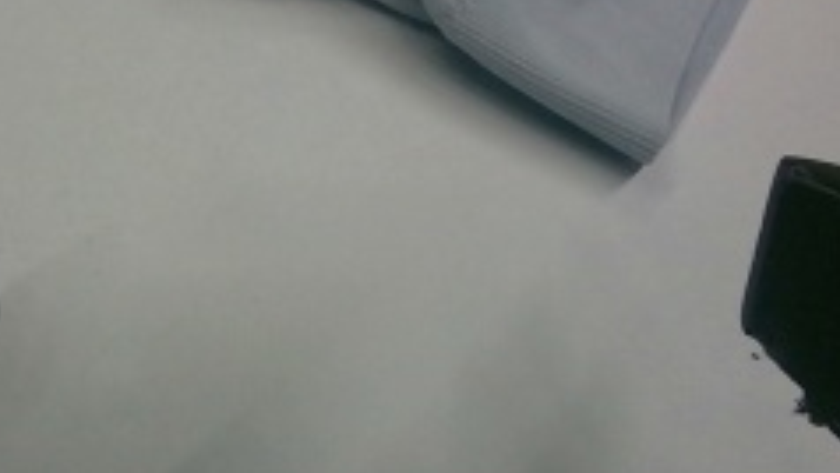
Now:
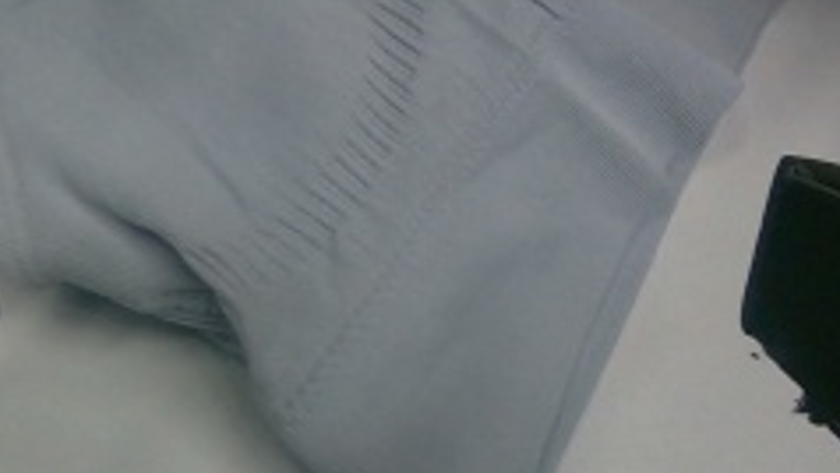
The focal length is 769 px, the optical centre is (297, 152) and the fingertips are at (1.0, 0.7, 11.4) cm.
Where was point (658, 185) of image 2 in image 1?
out of view
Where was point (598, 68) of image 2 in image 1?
out of view
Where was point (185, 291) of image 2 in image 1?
out of view
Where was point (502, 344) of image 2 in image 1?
[635, 6]
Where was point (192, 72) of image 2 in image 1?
out of view
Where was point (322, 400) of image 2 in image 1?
out of view
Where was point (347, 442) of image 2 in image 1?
[515, 28]
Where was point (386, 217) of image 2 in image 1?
out of view
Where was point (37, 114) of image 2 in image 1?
out of view
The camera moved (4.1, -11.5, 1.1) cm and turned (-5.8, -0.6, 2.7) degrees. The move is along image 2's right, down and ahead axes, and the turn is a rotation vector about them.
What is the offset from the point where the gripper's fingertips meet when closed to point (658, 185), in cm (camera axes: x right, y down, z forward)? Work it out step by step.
In image 1: out of view, so can't triangulate
Estimated depth: about 23.1 cm
Right of the camera = (x - centre x) * depth / focal length = (658 - 297) * 23.1 / 769 = 10.8 cm
Down from the camera = (y - centre y) * depth / focal length = (185 - 152) * 23.1 / 769 = 1.0 cm
Offset = (right, down, depth) - fingertips = (10.8, 1.0, 23.1) - (1.0, 0.7, 11.4) = (9.8, 0.3, 11.7) cm
Would the fingertips close on that exact spot? no
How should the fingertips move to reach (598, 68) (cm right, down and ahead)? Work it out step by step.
In image 1: out of view, so can't triangulate
Estimated depth: about 23.4 cm
Right of the camera = (x - centre x) * depth / focal length = (598 - 297) * 23.4 / 769 = 9.2 cm
Down from the camera = (y - centre y) * depth / focal length = (68 - 152) * 23.4 / 769 = -2.6 cm
Offset = (right, down, depth) - fingertips = (9.2, -2.6, 23.4) - (1.0, 0.7, 11.4) = (8.2, -3.3, 12.0) cm
Would the fingertips close on that exact spot? no
